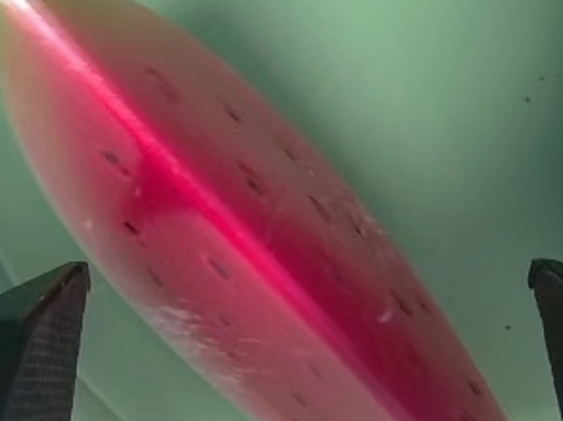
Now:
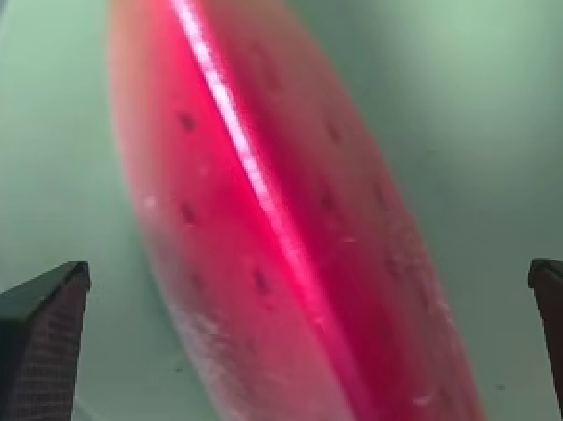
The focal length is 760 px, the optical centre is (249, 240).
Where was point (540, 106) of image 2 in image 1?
[497, 129]
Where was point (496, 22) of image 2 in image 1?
[482, 46]
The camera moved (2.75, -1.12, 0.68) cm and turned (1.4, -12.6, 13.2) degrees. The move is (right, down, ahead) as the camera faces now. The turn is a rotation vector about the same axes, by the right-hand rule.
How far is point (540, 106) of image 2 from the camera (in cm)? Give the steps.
Same point in image 1: (497, 129)
Lens distortion: small
Corrected for the turn = (497, 129) rotated by (-1.4, 12.6, -13.2) degrees = (662, 59)
Disparity in x = 662 - 540 = 122 px
Pixels from centre = 662 - 249 = 413 px
Depth = (focal length · move right - pixels from centre · move ahead) / disparity = (760 · 2.75 - 413 · 0.68) / 122 = (2090 - 280.84) / 122 = 1809.16 / 122 = 14.8 cm
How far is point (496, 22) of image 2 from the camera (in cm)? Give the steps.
Same point in image 1: (482, 46)
Lens distortion: small
Corrected for the turn = (482, 46) rotated by (-1.4, 12.6, -13.2) degrees = (622, -23)
Disparity in x = 622 - 496 = 126 px
Pixels from centre = 622 - 249 = 373 px
Depth = (focal length · move right - pixels from centre · move ahead) / disparity = (760 · 2.75 - 373 · 0.68) / 126 = (2090 - 253.64) / 126 = 1836.36 / 126 = 14.6 cm
